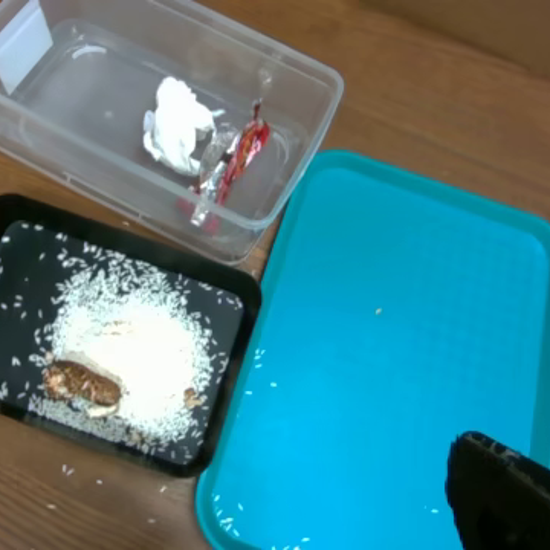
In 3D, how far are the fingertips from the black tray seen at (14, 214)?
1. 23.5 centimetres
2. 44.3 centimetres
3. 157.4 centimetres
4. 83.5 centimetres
2
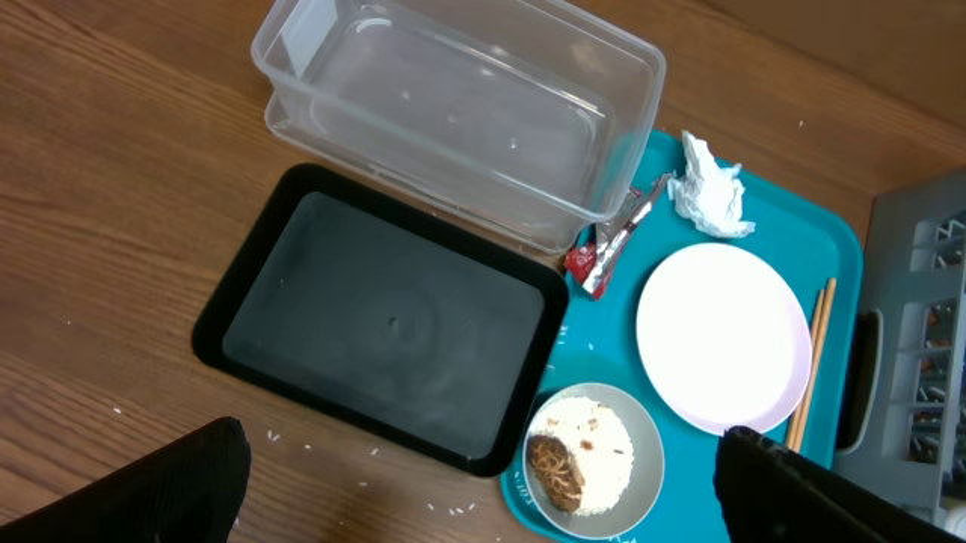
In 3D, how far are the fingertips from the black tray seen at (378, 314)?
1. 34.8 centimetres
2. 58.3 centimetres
1
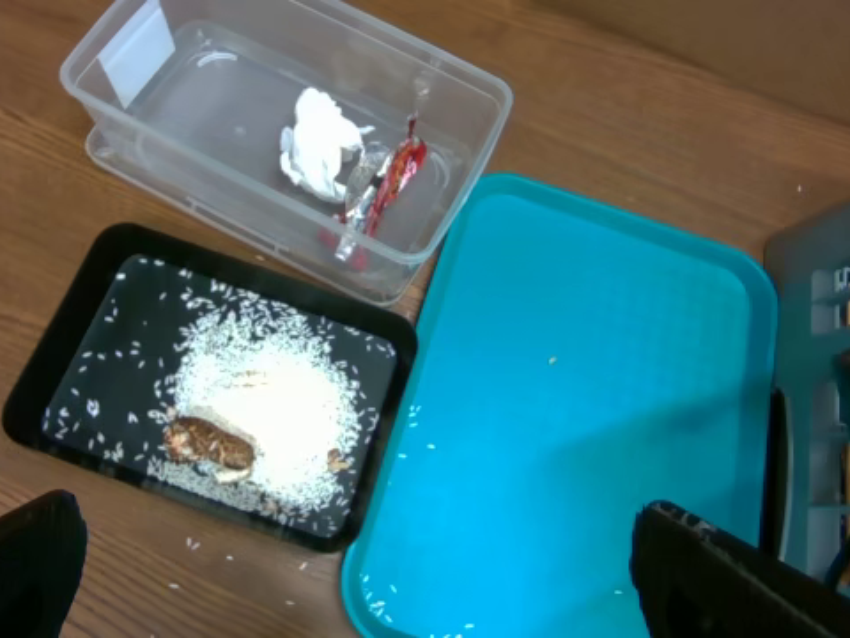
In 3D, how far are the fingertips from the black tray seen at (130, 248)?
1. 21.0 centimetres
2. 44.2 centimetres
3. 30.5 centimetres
2
